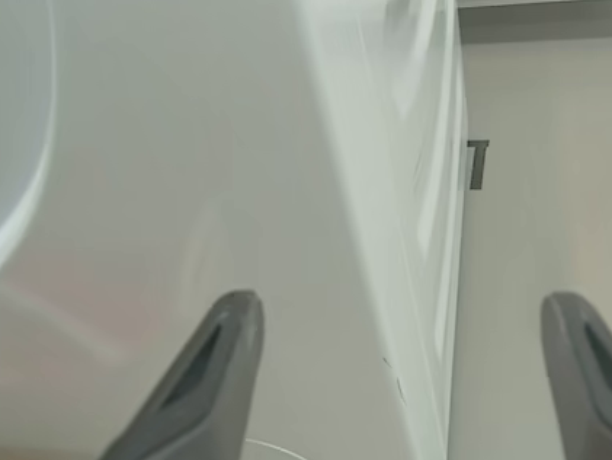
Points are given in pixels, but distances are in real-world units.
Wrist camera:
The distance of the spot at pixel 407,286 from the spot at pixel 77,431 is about 0.199 meters.
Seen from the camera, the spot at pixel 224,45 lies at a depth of 0.226 meters.
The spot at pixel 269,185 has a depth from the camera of 0.259 meters.
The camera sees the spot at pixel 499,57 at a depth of 0.897 meters.
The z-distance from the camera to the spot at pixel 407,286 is 0.353 meters.
